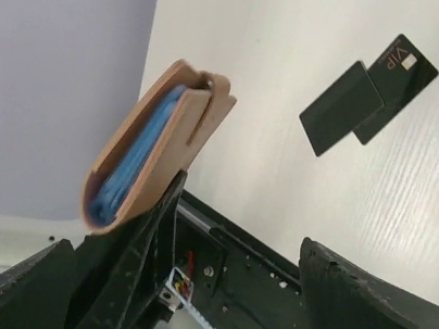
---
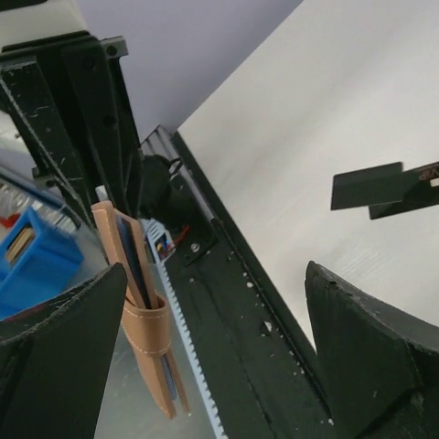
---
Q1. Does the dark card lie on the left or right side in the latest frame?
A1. right

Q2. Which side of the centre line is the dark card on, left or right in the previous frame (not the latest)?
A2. right

